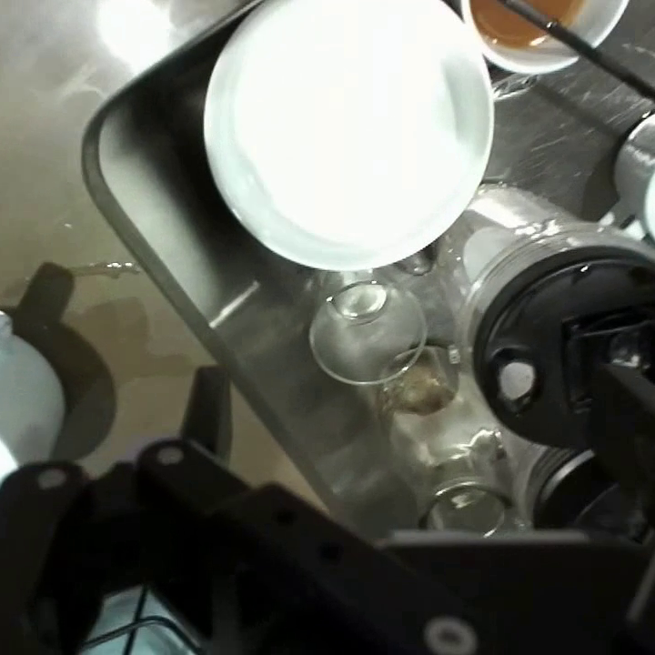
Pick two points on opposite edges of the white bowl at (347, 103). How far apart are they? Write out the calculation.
Real size: about 16.1 cm
Edge pixels: (204, 135), (491, 135)
Size in the image = 491 - 204 = 287 px
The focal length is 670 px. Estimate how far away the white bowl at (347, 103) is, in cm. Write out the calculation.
Depth = focal length * real size / size in the image = 670 * 16.1 / 287 = 37.6 cm
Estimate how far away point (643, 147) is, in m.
0.418
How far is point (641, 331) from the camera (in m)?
0.283
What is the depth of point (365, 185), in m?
0.383
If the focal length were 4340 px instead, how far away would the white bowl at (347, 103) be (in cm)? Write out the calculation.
Depth = focal length * real size / size in the image = 4340 * 16.1 / 287 = 243.5 cm
